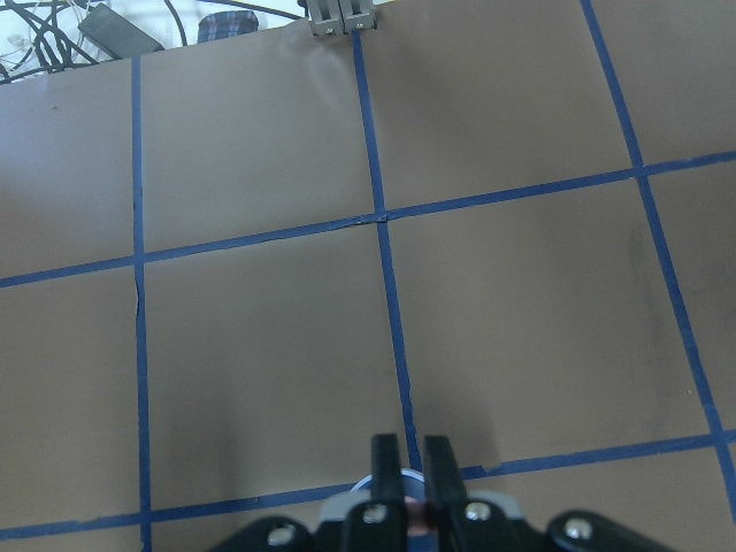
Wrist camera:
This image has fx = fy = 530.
**Question:** In terms of distance from the camera, does the spot at pixel (x=665, y=36) exceed the spot at pixel (x=470, y=489)?
**Answer:** Yes.

**Question:** Give the depth of the spot at pixel (x=608, y=314) relative to the camera. No need to be exact. Reply in plain English.
**Answer:** Close to 47 cm.

**Question:** Judging from the image, how far is the spot at pixel (x=470, y=489) from the spot at pixel (x=56, y=454)? No need to be exact. Reply in plain English.
**Answer:** Approximately 38 cm.

**Question:** Guess how far the spot at pixel (x=597, y=285) is from the lens. No need to be exact. Reply in plain English.
**Answer:** Roughly 47 cm from the viewpoint.

**Question:** Depth estimate for the spot at pixel (x=250, y=382), please. No need to be exact. Reply in plain English.
**Answer:** Around 49 cm.

**Question:** Checking: how far is the spot at pixel (x=240, y=427) from my camera right now? No need to be exact. Reply in plain English.
**Answer:** Approximately 48 cm.

**Question:** distance from camera to the spot at pixel (x=56, y=454)? No need to be exact. Reply in plain English.
**Answer:** Somewhere near 49 cm.

